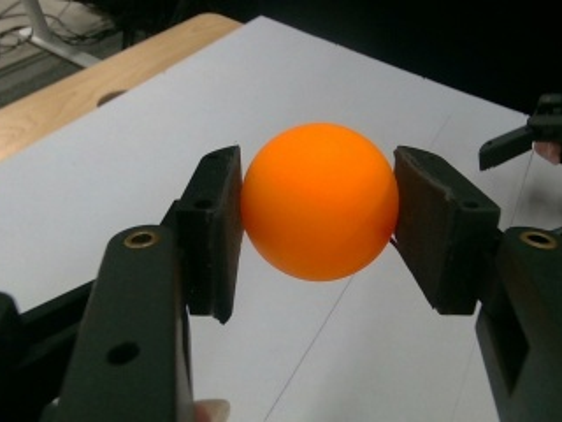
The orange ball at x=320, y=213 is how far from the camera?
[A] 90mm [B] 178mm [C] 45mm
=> A
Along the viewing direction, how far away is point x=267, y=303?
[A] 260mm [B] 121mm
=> A
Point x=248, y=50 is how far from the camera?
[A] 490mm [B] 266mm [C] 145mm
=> A
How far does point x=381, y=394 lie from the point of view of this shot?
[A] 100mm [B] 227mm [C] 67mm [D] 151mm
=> B
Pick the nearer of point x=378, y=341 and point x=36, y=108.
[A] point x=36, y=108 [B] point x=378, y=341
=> B
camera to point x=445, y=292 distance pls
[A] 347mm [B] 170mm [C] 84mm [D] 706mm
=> C
